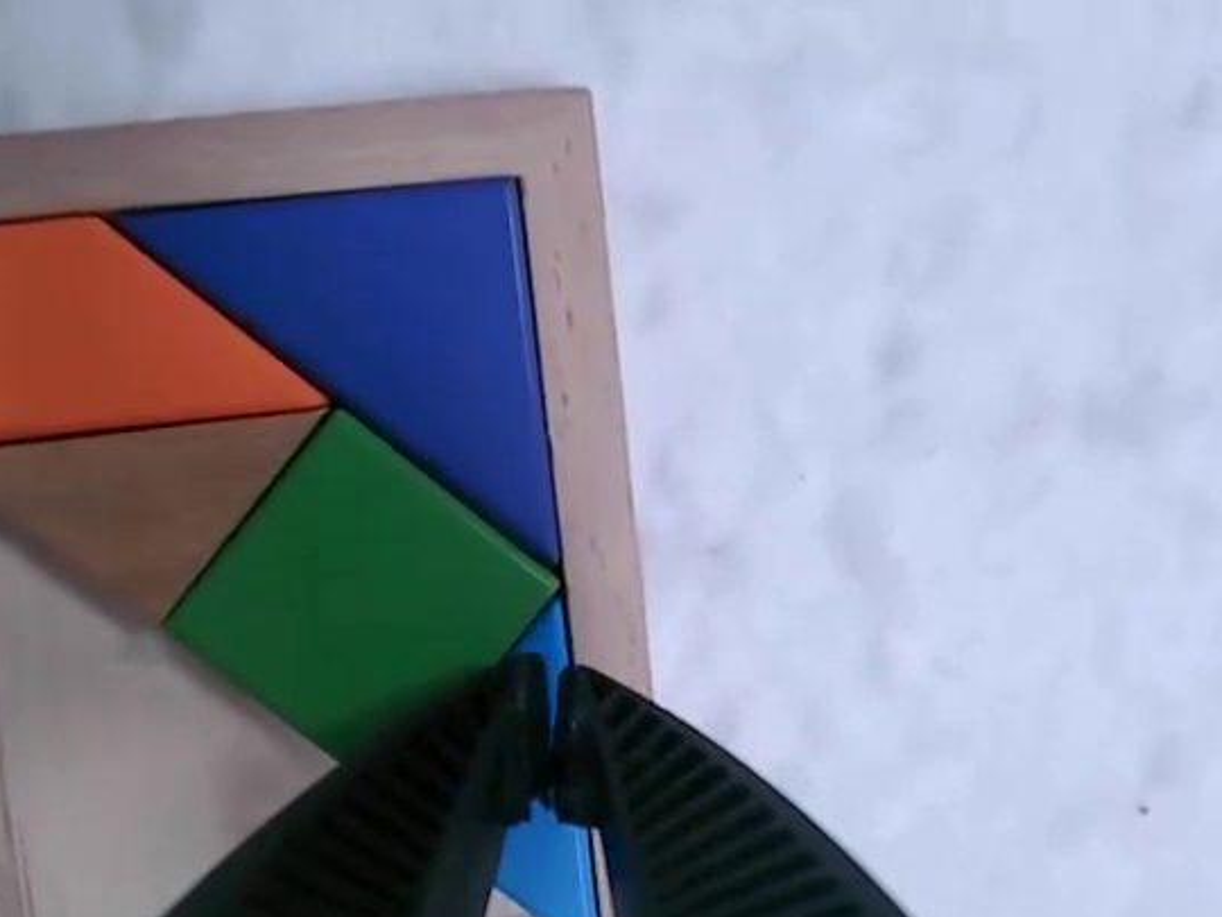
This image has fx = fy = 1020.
**Question:** would the green square seen at x=358, y=576 be more than 60 mm across
[A] No
[B] Yes
**Answer:** [A] No

**Question:** I'd like the distance from the camera to the square wooden tray seen at x=569, y=270.
[A] 268 mm
[B] 130 mm
**Answer:** [B] 130 mm

**Question:** Let me know the depth of the brown triangle seen at x=141, y=510.
[A] 27 mm
[B] 60 mm
[C] 13 mm
[D] 129 mm
**Answer:** [D] 129 mm

**Question:** How far does the green square seen at x=358, y=576 lie from the point of view of this shot?
[A] 613 mm
[B] 220 mm
[C] 132 mm
[D] 367 mm
**Answer:** [C] 132 mm

